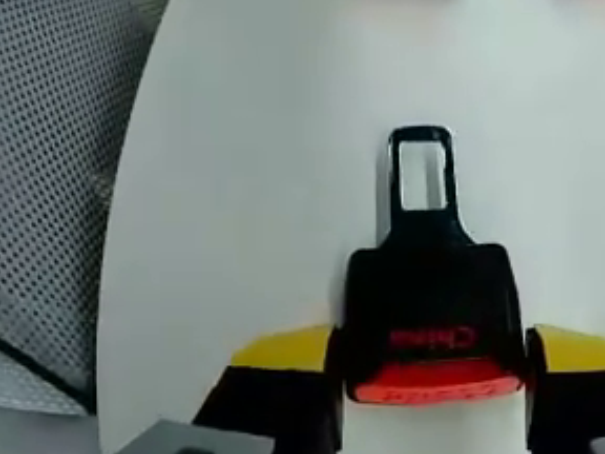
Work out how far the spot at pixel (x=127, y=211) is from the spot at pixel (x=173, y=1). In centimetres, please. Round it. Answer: approximately 11 centimetres
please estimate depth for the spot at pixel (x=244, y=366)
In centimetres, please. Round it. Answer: approximately 10 centimetres
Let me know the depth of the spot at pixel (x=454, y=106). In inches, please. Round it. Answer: approximately 6 inches
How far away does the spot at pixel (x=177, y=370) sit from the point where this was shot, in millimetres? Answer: approximately 148 millimetres
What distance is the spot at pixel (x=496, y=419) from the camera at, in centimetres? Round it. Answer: approximately 12 centimetres
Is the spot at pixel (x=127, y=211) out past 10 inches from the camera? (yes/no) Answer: no
